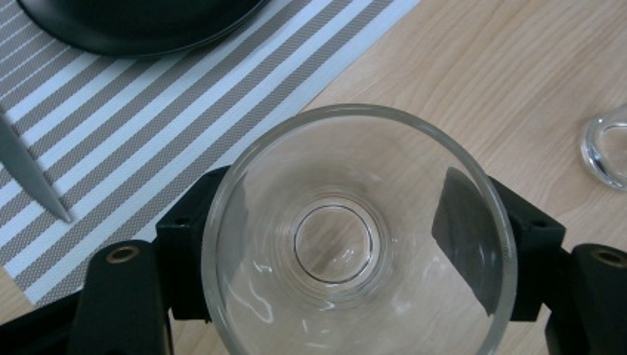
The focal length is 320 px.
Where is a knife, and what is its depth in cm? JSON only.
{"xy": [19, 166], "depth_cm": 22.3}
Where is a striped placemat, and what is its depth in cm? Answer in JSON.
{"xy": [129, 124], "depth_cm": 23.0}
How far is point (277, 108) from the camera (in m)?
0.232
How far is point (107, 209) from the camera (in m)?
0.218
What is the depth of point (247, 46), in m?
0.242
